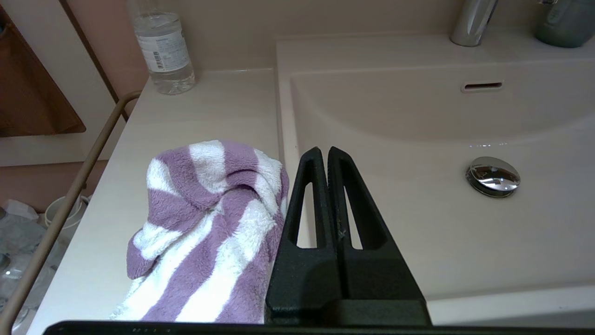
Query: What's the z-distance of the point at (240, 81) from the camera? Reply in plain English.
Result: The distance between the lens and the point at (240, 81) is 50.8 centimeters.
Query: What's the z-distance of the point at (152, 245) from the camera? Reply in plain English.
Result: The distance between the lens and the point at (152, 245) is 22.3 centimeters.
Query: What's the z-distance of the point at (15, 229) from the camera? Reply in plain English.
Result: The distance between the lens and the point at (15, 229) is 54.3 centimeters.
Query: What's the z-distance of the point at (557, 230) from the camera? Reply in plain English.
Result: The distance between the lens and the point at (557, 230) is 36.4 centimeters.
